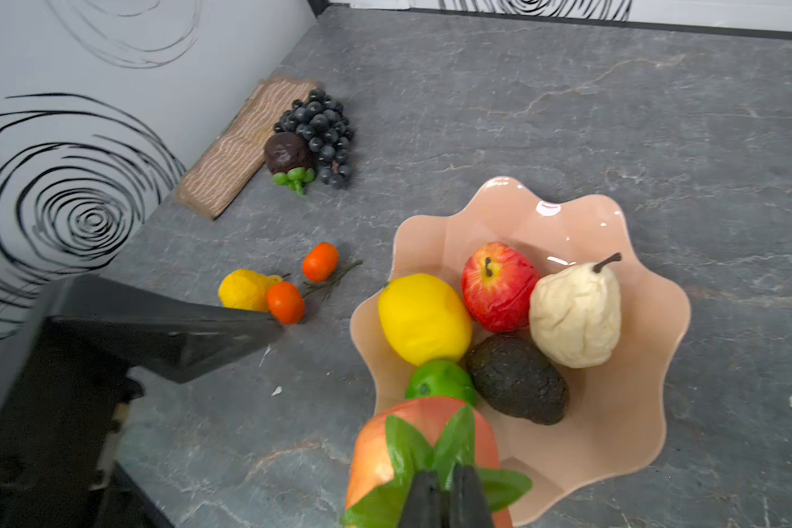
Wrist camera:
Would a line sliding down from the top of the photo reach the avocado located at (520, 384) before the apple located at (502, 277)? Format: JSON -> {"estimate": "no"}
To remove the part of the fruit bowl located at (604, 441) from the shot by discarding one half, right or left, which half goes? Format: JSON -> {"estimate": "right"}
